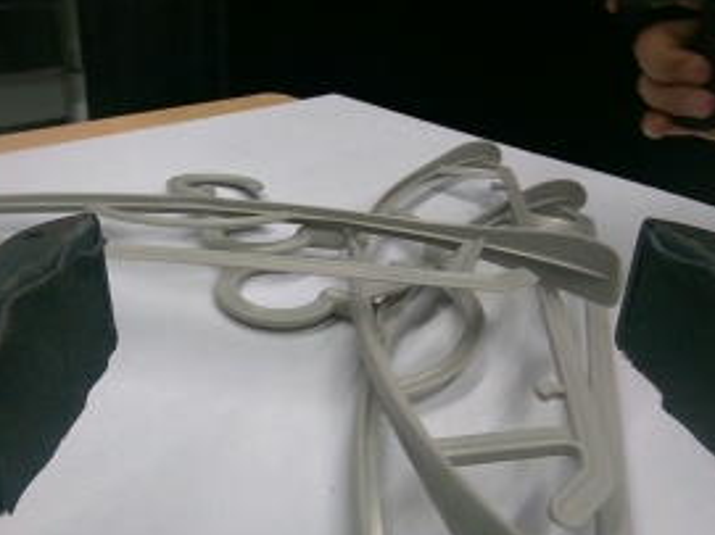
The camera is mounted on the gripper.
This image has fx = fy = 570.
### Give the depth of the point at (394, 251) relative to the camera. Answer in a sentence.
The depth is 0.358 metres.

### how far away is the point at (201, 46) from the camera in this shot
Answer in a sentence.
I'd say 1.878 metres.

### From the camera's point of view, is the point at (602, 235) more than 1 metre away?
no

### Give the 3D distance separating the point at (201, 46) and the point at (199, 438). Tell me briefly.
Roughly 1.912 metres.

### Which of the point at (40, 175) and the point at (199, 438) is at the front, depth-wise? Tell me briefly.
Looks like the point at (199, 438).

